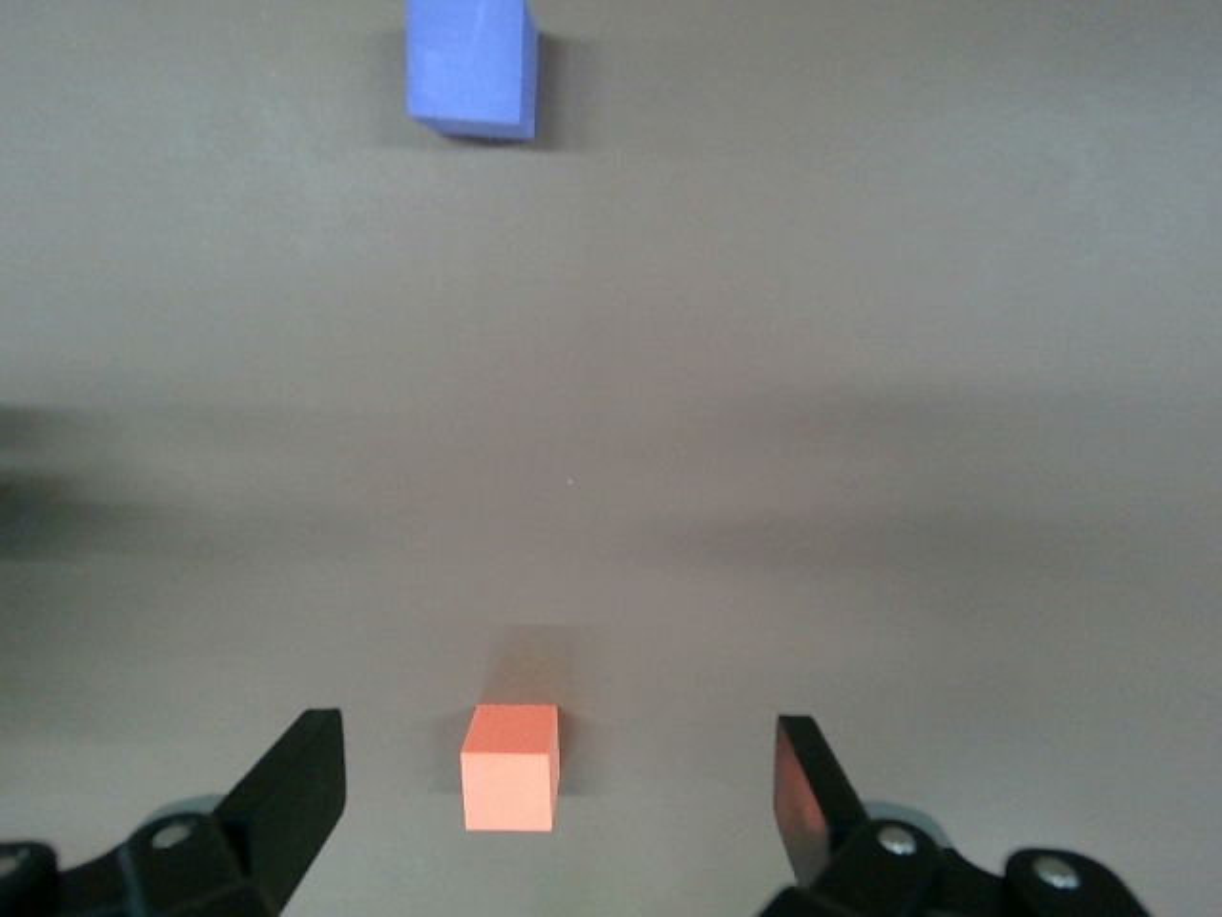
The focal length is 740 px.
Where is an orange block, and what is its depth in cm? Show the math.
Pixel: (514, 767)
Opposite edges: (510, 705), (510, 831)
Size in pixels = 831 - 705 = 126 px
Physical size ≈ 8.4 cm
Depth = focal length · physical size / size in pixels = 740 · 8.4 / 126 = 49.3 cm
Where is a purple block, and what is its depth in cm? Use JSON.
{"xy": [470, 67], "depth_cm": 37.7}
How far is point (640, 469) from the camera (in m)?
0.498
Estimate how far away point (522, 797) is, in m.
0.505
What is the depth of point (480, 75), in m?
0.378
